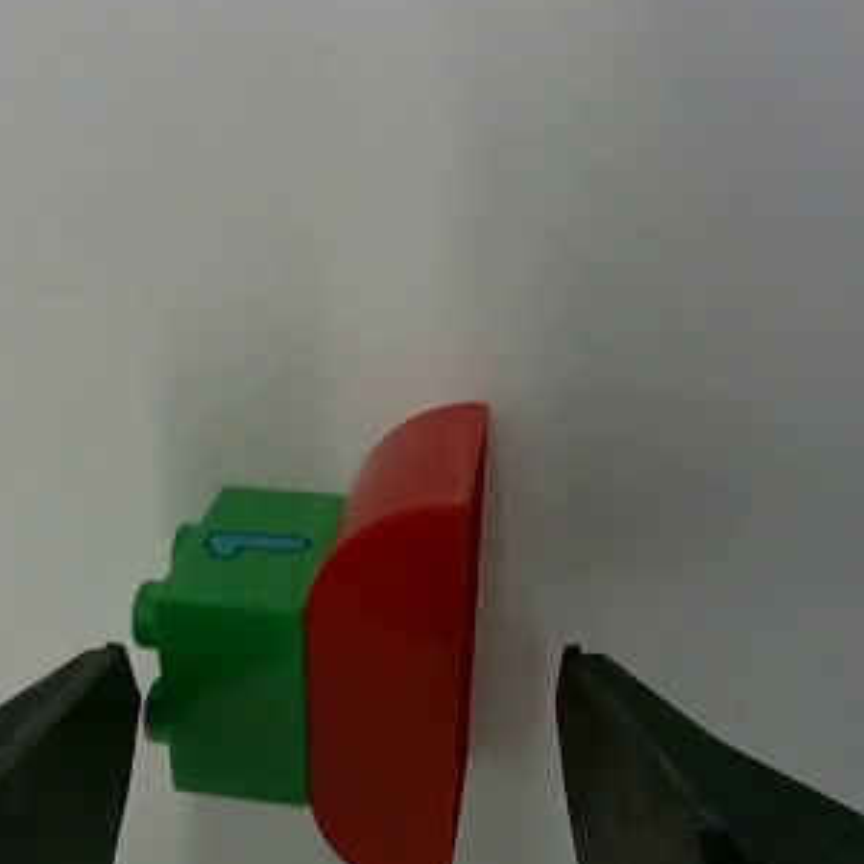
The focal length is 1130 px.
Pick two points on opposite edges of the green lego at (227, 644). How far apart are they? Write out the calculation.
True size ≈ 4.2 cm
Edges: (208, 794), (247, 491)
Size in the image = √((247 − 208)² + (794 − 491)²) = 305 px
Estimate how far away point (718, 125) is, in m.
0.130
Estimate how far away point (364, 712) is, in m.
0.140
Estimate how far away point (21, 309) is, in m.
0.156
